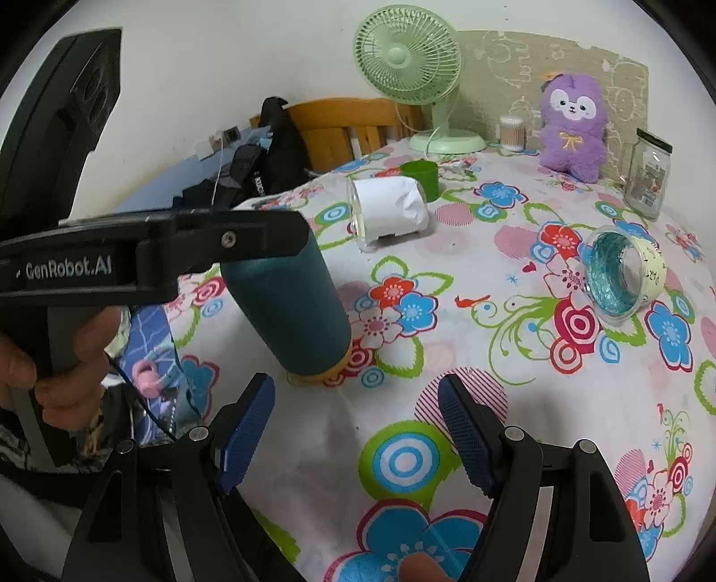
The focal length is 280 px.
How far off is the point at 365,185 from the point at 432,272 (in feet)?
0.350

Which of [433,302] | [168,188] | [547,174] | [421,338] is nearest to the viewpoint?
[421,338]

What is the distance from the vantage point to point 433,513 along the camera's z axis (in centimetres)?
11.7

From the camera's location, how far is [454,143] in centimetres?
46.3

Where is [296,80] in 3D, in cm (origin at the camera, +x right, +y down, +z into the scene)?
(-22.7, -86.8, 77.3)

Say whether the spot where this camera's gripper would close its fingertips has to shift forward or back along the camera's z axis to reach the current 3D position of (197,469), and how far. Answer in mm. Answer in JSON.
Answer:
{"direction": "back", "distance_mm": 72}

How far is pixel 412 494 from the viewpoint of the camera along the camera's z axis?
128 mm

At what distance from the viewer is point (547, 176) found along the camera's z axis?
353 mm

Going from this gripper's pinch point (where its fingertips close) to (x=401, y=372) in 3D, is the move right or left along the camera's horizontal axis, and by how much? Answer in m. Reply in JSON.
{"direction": "right", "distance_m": 0.030}

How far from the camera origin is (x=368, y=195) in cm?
24.6

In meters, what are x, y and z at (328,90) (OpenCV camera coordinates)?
(-0.094, -0.740, 0.726)

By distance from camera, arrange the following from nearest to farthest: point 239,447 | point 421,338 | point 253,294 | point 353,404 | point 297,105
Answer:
point 239,447 → point 253,294 → point 353,404 → point 421,338 → point 297,105

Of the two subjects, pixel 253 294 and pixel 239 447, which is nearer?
pixel 239 447

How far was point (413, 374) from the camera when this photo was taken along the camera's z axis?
0.182 m

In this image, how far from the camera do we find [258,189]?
0.916 meters

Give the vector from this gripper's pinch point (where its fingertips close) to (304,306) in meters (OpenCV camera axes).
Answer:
(-0.029, -0.036, 0.017)

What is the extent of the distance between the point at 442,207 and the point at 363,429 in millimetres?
277

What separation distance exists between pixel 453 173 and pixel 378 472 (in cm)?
43.4

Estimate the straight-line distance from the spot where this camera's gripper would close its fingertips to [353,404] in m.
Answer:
0.055

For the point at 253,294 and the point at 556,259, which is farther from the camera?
the point at 556,259

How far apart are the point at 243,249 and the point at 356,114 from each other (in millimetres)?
833

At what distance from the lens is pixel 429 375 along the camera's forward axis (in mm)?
179

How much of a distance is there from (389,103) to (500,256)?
1.993ft

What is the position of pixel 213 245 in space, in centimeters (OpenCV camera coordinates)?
(-4.4, -1.9, 7.5)

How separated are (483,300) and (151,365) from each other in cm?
86.5

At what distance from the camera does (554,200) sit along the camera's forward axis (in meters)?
0.296

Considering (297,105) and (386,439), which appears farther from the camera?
(297,105)
